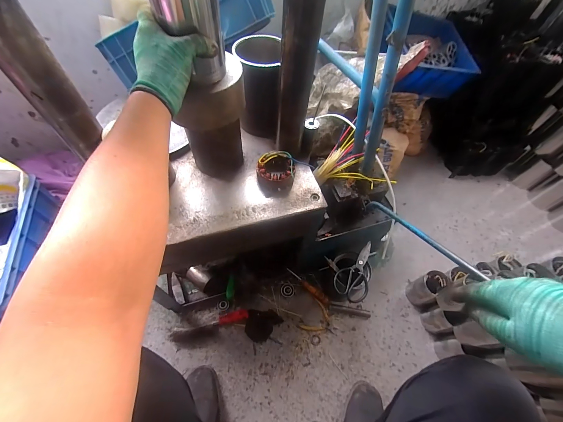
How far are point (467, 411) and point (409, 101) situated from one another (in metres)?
1.008

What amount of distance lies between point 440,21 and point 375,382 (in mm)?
1391

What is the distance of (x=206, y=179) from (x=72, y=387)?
18.15 inches

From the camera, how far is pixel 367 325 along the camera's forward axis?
2.747 feet

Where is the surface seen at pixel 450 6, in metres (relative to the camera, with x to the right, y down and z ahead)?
(0.728, -0.880, 1.086)

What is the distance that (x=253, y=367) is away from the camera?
2.490 feet

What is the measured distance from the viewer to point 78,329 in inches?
6.53

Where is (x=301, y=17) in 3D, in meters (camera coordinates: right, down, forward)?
(0.030, -0.299, 0.391)

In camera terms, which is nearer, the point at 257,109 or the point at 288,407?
the point at 257,109

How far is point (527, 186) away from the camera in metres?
1.187

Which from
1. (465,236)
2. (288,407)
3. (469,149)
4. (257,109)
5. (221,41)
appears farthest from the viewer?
(469,149)

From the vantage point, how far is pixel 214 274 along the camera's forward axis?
0.826 meters

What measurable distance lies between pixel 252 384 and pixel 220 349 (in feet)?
0.449

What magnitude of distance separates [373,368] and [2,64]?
3.387 feet

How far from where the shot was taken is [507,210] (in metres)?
1.188

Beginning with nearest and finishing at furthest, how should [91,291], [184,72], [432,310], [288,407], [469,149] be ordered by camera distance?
[91,291] < [184,72] < [288,407] < [432,310] < [469,149]

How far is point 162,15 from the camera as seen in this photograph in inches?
13.29

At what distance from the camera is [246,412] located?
2.303 feet

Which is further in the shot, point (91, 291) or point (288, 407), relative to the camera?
point (288, 407)

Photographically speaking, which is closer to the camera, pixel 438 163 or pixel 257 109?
pixel 257 109

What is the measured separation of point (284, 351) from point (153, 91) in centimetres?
77.3

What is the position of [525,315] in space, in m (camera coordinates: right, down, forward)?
(0.247, 0.106, 0.256)

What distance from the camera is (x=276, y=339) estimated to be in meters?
0.801
